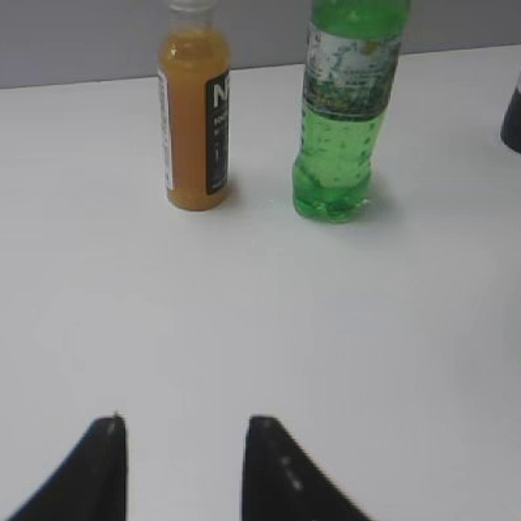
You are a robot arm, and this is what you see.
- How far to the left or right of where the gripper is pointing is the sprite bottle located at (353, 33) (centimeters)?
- 10.1 cm to the right
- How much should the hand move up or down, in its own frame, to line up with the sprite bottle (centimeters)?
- 8.4 cm up
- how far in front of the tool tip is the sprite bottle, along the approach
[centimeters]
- About 30.4 cm
